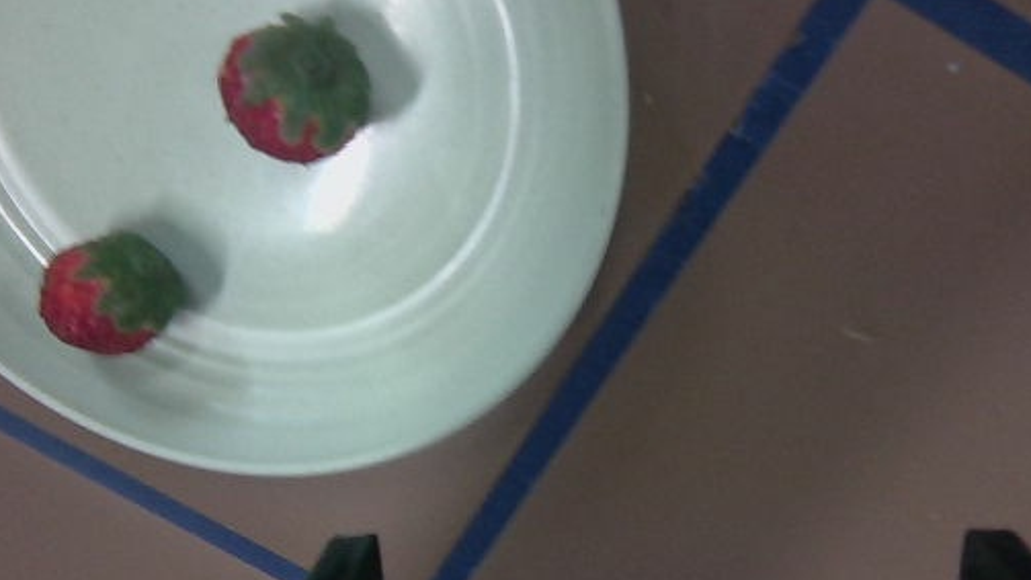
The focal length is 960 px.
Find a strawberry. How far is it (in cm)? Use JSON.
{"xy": [292, 78], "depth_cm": 20.5}
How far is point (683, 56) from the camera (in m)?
0.212
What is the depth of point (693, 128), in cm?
21.9
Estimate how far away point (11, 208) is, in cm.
25.1
